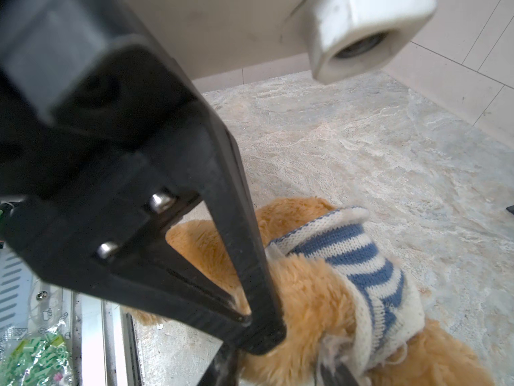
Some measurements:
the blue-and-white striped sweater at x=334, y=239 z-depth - 5.1 in
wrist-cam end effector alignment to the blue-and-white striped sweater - 1.5 in right; 0.8 in up
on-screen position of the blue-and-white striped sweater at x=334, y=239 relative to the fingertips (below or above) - above
